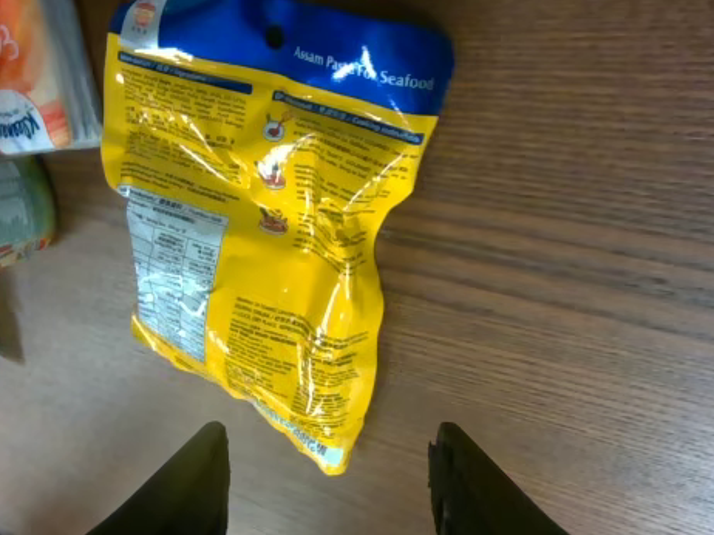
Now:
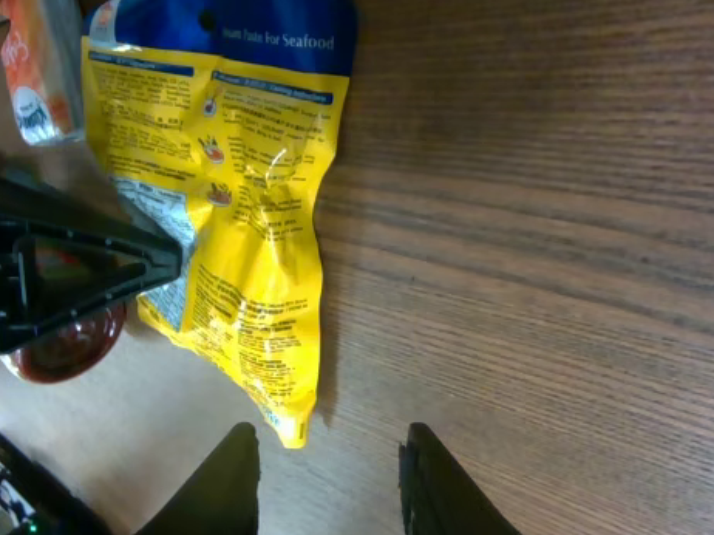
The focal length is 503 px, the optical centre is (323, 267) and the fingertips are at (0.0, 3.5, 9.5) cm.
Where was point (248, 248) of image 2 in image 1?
[318, 281]
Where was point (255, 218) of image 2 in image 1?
[327, 251]
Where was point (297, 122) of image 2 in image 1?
[385, 161]
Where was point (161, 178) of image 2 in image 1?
[195, 196]
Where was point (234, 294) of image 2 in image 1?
[304, 327]
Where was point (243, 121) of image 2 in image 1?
[322, 152]
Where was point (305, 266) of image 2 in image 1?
[369, 299]
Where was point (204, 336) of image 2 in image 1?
[245, 370]
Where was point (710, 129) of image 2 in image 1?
out of view
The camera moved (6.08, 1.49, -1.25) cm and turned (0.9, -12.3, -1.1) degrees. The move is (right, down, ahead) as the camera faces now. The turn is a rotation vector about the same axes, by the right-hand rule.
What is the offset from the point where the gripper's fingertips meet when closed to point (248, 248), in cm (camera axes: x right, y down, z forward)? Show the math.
Same point in image 1: (318, 281)
Lens distortion: small
Corrected for the turn = (318, 281) rotated by (-0.9, 12.3, 1.1) degrees = (427, 290)
Disparity in x = 427 - 248 = 179 px
Pixels from centre = 427 - 323 = 104 px
Depth = (focal length * move right - pixels from centre * move ahead) / disparity = (503 * 6.08 - 104 * (-1.25)) / 179 = (3058.24 - (-130)) / 179 = 3188.24 / 179 = 17.8 cm
Right of the camera = (x - centre x) * depth / focal length = (248 - 323) * 17.8 / 503 = -2.7 cm
Down from the camera = (y - centre y) * depth / focal length = (248 - 267) * 17.8 / 503 = -0.7 cm
Offset = (right, down, depth) - fingertips = (-2.7, -0.7, 17.8) - (0.0, 3.5, 9.5) = (-2.7, -4.2, 8.3) cm
Would closing now pinch that exact spot? no
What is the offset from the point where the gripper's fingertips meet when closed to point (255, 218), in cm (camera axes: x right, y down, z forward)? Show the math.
Same point in image 1: (327, 251)
Lens distortion: small
Corrected for the turn = (327, 251) rotated by (-0.9, 12.3, 1.1) degrees = (437, 260)
Disparity in x = 437 - 255 = 182 px
Pixels from centre = 437 - 323 = 114 px
Depth = (focal length * move right - pixels from centre * move ahead) / disparity = (503 * 6.08 - 114 * (-1.25)) / 182 = (3058.24 - (-142.5)) / 182 = 3200.74 / 182 = 17.6 cm
Right of the camera = (x - centre x) * depth / focal length = (255 - 323) * 17.6 / 503 = -2.4 cm
Down from the camera = (y - centre y) * depth / focal length = (218 - 267) * 17.6 / 503 = -1.7 cm
Offset = (right, down, depth) - fingertips = (-2.4, -1.7, 17.6) - (0.0, 3.5, 9.5) = (-2.4, -5.2, 8.1) cm
Would closing now pinch that exact spot? no
